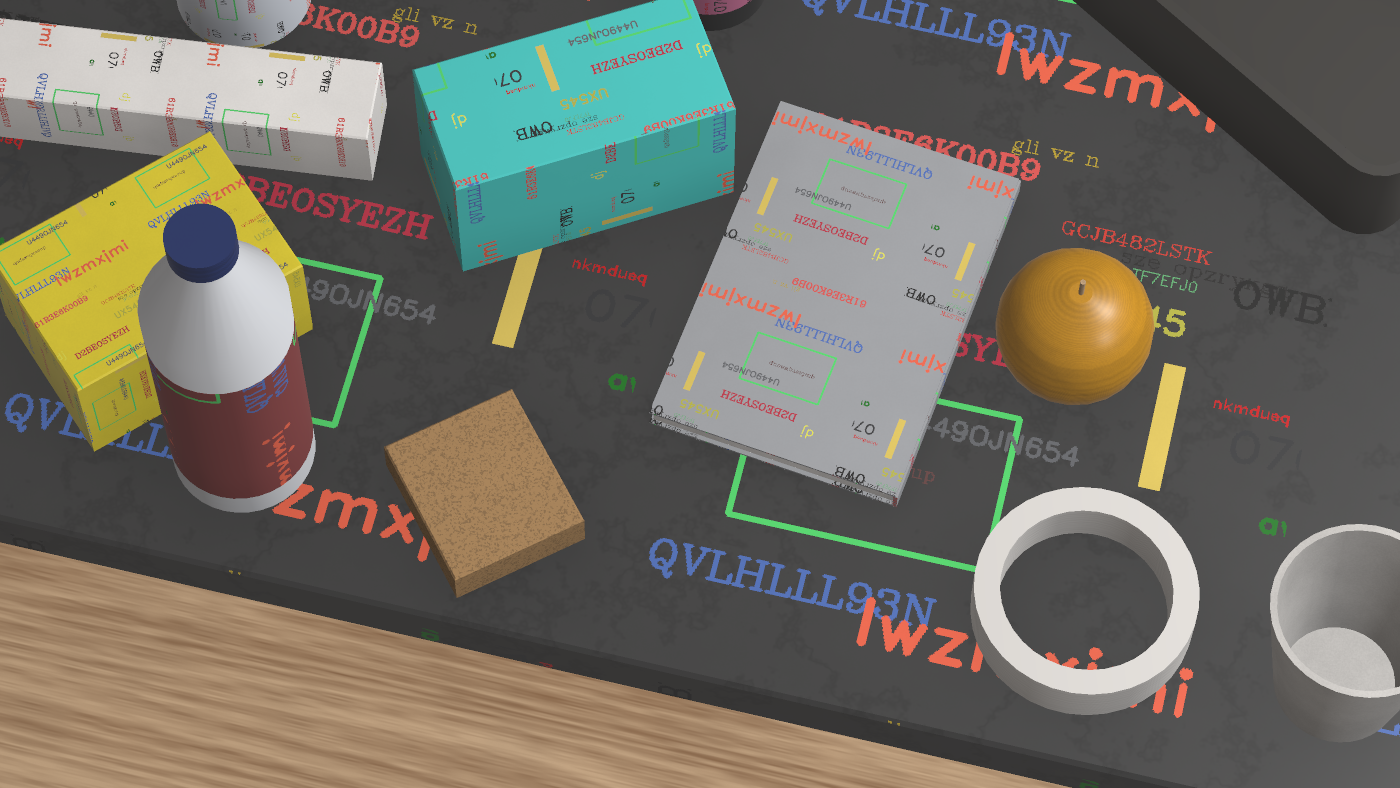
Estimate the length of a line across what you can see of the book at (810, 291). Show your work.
Actual size ≈ 11.9 cm
Endpoints: (716, 255), (957, 348)
Size in the image = √((957 - 716)² + (348 - 255)²) = 258 px
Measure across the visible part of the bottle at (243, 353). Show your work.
Actual size ≈ 6.3 cm
Endpoints: (151, 371), (298, 343)
Size in the image = √((298 - 151)² + (371 - 343)²) = 150 px
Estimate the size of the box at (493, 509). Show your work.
Actual size ≈ 7.6 cm
Endpoints: (446, 419), (524, 566)
Size in the image = √((524 - 446)² + (566 - 419)²) = 166 px
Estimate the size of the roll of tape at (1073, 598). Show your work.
Actual size ≈ 9.8 cm
Endpoints: (974, 575), (1194, 626)
Size in the image = √((1194 - 974)² + (626 - 575)²) = 226 px
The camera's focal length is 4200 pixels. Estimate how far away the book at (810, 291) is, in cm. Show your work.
Distance from the camera = focal length · actual size / size in the image = 4200 · 11.9 / 258 = 193.7 cm
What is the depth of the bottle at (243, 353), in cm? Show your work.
Distance from the camera = focal length · actual size / size in the image = 4200 · 6.3 / 150 = 176.4 cm
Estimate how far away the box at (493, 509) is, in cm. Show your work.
Distance from the camera = focal length · actual size / size in the image = 4200 · 7.6 / 166 = 192.3 cm
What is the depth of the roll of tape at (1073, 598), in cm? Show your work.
Distance from the camera = focal length · actual size / size in the image = 4200 · 9.8 / 226 = 182.1 cm
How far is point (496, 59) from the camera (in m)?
1.894
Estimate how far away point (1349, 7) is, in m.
1.997
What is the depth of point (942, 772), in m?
2.841
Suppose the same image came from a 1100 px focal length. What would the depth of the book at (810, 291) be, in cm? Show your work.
Distance from the camera = focal length · actual size / size in the image = 1100 · 11.9 / 258 = 50.7 cm
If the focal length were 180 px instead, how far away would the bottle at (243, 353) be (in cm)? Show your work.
Distance from the camera = focal length · actual size / size in the image = 180 · 6.3 / 150 = 7.6 cm
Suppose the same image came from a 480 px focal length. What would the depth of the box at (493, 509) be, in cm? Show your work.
Distance from the camera = focal length · actual size / size in the image = 480 · 7.6 / 166 = 22.0 cm
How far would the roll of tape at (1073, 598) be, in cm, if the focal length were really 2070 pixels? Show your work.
Distance from the camera = focal length · actual size / size in the image = 2070 · 9.8 / 226 = 89.8 cm
